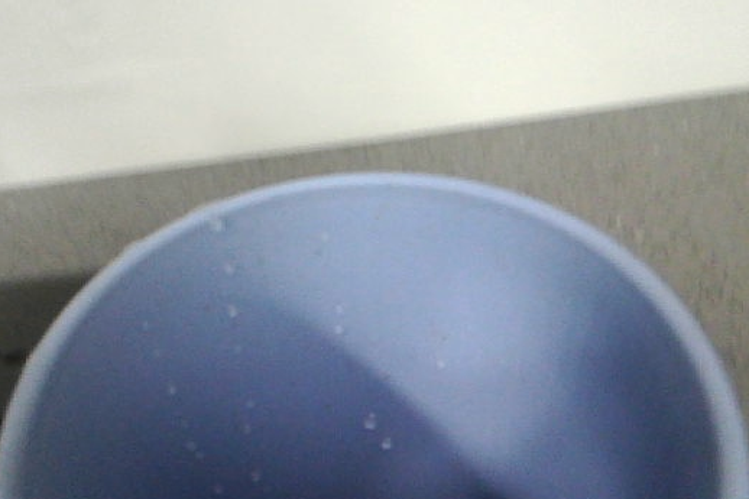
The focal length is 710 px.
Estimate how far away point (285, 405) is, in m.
0.106
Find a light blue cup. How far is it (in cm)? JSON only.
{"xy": [527, 342], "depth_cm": 9.4}
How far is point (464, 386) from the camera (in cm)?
10.5
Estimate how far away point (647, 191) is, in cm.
31.8
